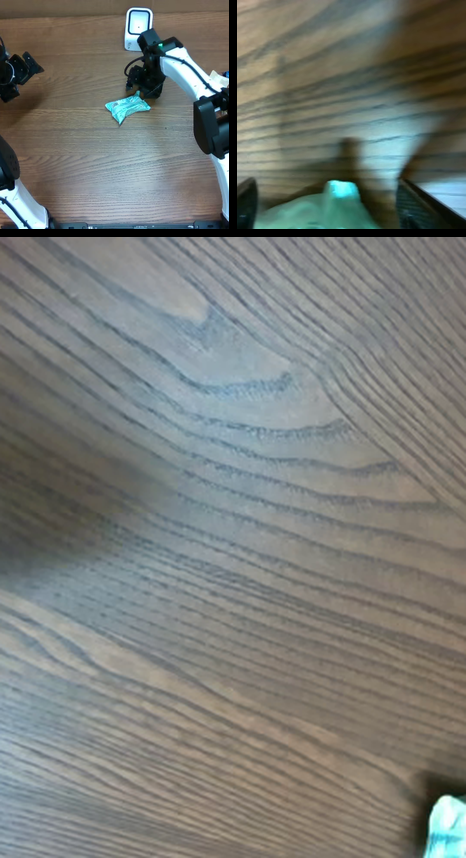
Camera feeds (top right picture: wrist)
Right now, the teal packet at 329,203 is 21 millimetres from the gripper tips.
